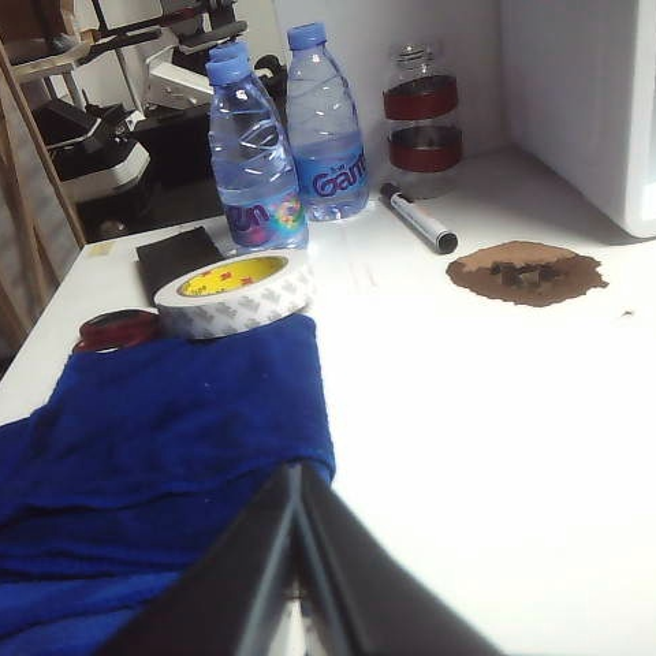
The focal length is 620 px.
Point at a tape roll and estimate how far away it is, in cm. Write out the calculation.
Position in the image: (233, 291)
Opposite edges: (163, 319), (312, 270)
Size in pixels = √((312 − 163)² + (319 − 270)²) = 157 px
Actual size ≈ 10.8 cm
Depth = focal length × actual size ÷ size in pixels = 620 × 10.8 ÷ 157 = 42.6 cm
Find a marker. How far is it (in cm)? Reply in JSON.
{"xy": [417, 217], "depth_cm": 50.9}
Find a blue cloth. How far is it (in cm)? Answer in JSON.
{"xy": [145, 463], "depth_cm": 31.1}
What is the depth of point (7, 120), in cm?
124.0
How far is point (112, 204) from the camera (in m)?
1.40
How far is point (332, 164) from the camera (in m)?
0.54
